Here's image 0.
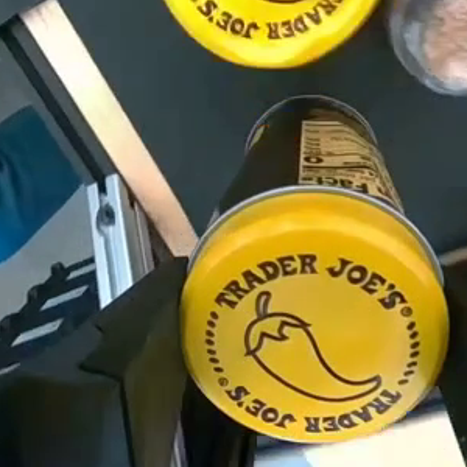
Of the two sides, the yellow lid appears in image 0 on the right.
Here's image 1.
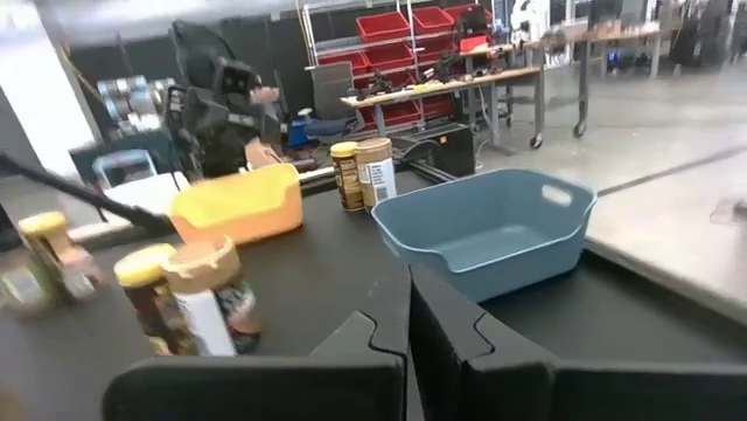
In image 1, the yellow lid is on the left.
